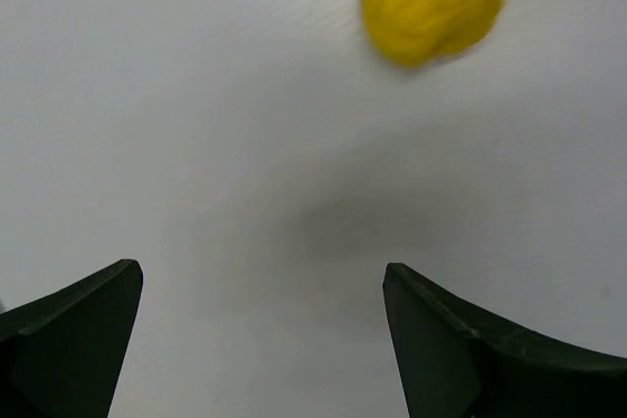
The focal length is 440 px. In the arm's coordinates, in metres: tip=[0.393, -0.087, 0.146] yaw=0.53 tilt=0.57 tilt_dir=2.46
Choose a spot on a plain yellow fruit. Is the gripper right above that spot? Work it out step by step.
Plain yellow fruit: at (435, 0)
Spot straight below the gripper: (316, 175)
Offset right in the image ≈ 0.053 m
Offset up in the image ≈ 0.089 m
Image right, in the arm's axes = (cos(yaw), sin(yaw)) = (cos(0.53), sin(0.53)) = (0.863, 0.506)
Image up, in the arm's axes = (-sin(yaw), cos(yaw)) = (-0.506, 0.863)
Move = offset right × image right + offset up × image up = 0.053 × (0.863, 0.506) + 0.089 × (-0.506, 0.863) = (0.001, 0.104) m
New position = tip + move = (0.393, -0.087) + (0.001, 0.104) = (0.394, 0.017) m
Length of the move = √(0.001² + 0.104²) = 0.104 m
Lined up (within 0.02 m)? 0.104 ≥ 0.02, so no
